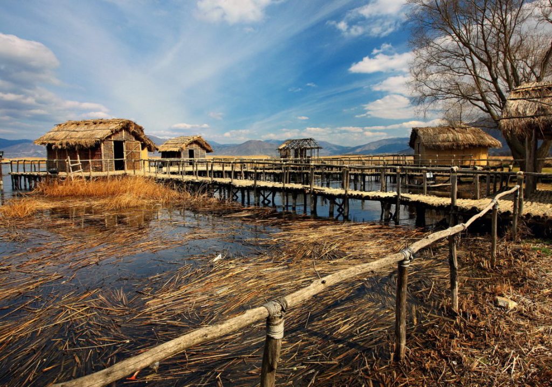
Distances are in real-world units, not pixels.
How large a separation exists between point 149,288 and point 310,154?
3171cm

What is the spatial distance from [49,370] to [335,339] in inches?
145

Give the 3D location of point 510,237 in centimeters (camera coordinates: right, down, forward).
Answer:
(582, 110, 780)

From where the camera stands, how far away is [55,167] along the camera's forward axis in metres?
25.4

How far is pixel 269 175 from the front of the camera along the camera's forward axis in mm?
33781

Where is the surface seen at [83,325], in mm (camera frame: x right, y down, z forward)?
(-2966, 2038, 4844)

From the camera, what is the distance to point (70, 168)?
74.5ft

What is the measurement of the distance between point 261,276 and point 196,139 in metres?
31.9

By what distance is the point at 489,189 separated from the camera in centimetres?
1160

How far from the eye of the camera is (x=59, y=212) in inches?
543

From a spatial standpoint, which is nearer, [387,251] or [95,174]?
[387,251]

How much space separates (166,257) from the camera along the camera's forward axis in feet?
27.0

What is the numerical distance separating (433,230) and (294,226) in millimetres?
4678

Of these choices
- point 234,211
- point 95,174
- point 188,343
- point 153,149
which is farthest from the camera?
point 153,149

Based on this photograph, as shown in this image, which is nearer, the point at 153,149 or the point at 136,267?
the point at 136,267

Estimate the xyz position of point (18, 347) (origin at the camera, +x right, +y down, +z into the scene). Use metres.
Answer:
(-3.56, 2.13, 4.34)

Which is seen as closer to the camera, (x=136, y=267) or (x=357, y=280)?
(x=357, y=280)

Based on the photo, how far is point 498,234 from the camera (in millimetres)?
8781

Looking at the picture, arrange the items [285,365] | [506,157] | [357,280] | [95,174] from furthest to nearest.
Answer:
1. [506,157]
2. [95,174]
3. [357,280]
4. [285,365]

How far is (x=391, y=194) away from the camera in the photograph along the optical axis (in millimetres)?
12242

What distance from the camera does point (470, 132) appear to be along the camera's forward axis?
28.5m

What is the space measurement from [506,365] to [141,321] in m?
4.83

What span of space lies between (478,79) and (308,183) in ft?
50.5
